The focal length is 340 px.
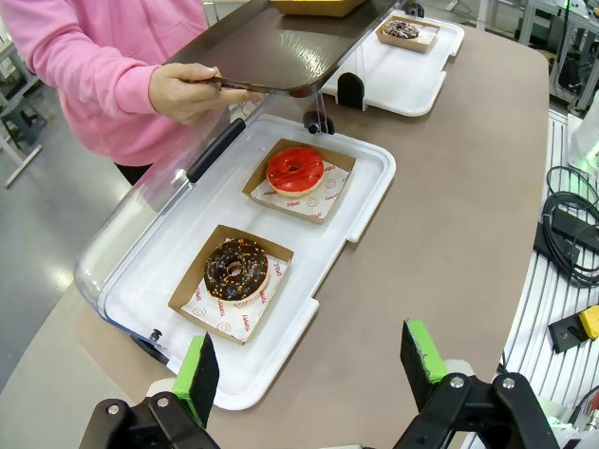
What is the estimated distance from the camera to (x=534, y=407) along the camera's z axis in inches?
2.80

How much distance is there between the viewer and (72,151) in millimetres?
2253

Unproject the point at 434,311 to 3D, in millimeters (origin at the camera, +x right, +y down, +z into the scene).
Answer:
(180, 116, 424)

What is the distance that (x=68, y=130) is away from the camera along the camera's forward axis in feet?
7.984

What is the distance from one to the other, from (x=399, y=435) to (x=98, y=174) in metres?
2.336

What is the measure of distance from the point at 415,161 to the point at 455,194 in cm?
9.1

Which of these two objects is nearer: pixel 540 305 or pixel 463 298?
pixel 463 298

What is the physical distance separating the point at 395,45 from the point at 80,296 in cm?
179.6

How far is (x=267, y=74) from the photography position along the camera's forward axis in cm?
39.5

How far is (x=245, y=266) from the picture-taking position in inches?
18.03

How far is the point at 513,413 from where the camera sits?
2.83 inches

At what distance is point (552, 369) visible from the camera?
1.515 ft

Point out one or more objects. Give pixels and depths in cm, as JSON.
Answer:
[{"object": "red donut", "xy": [294, 168], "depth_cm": 54.3}, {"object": "brown table", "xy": [451, 188], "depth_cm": 52.4}, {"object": "chocolate donut", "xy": [237, 269], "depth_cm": 45.8}, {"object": "white display tray", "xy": [365, 196], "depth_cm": 52.0}]

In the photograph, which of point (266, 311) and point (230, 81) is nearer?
point (230, 81)

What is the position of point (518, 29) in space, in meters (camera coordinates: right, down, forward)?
(1.767, -1.579, 2.043)

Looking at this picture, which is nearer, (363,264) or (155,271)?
(363,264)

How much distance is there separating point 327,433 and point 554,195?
70.2cm

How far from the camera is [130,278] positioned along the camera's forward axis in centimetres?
50.5
